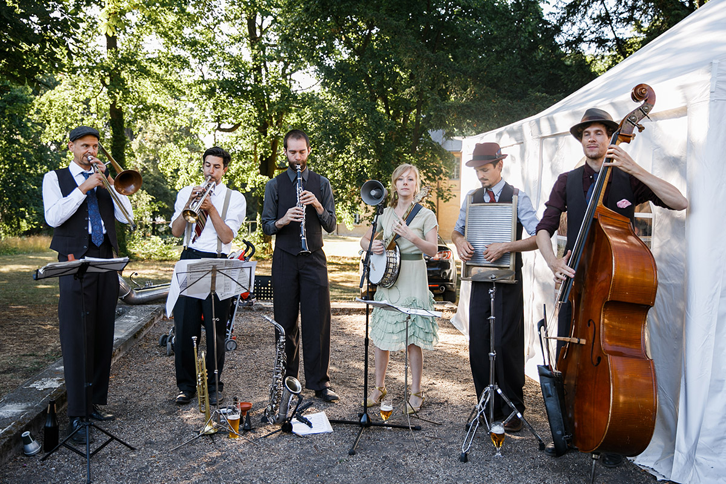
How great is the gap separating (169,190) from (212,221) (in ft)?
92.7

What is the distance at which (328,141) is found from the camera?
14414 millimetres

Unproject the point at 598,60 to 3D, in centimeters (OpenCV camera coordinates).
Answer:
(527, -407, 1215)

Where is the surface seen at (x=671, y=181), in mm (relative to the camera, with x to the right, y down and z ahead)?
(2061, -407, 3633)

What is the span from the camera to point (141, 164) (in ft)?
95.9

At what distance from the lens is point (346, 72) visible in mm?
14297

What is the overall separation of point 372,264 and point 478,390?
1.28 m

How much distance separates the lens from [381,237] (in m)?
4.38

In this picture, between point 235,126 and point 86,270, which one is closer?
point 86,270

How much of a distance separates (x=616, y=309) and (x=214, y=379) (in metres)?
3.60

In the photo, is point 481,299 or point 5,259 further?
point 5,259

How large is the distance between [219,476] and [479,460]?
1.68 m

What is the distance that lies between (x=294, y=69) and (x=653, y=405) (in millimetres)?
16477

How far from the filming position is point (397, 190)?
4.49 meters

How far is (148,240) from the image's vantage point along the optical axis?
2055cm

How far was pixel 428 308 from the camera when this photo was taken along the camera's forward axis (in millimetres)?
4395

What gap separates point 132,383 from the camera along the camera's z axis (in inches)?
207

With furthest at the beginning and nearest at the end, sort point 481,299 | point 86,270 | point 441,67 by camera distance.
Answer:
point 441,67 → point 481,299 → point 86,270

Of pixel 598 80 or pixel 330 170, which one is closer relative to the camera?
pixel 598 80

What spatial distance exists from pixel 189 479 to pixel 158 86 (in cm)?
1640

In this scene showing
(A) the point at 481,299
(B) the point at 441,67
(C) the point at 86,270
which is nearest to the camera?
(C) the point at 86,270

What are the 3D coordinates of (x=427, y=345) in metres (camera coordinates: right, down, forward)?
(0.51, 0.83, 4.34)

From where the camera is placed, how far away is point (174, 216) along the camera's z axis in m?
4.66
